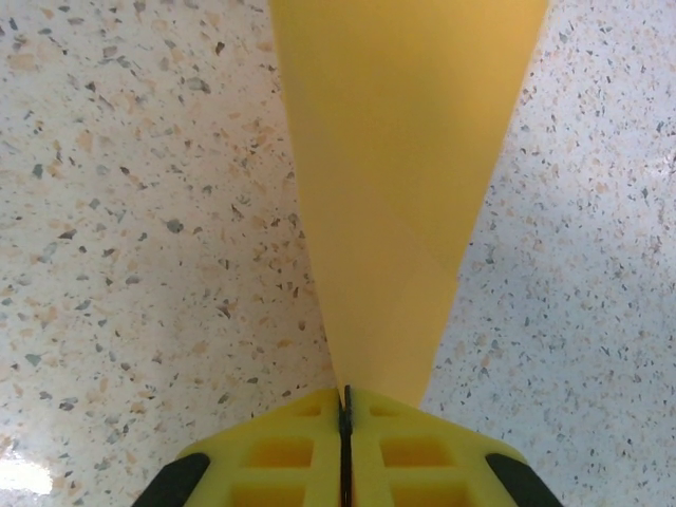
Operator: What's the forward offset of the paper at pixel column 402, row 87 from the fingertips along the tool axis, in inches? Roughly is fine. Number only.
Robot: 3
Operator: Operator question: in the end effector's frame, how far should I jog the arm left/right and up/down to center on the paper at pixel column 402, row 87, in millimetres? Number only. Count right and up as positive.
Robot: (18, 63)
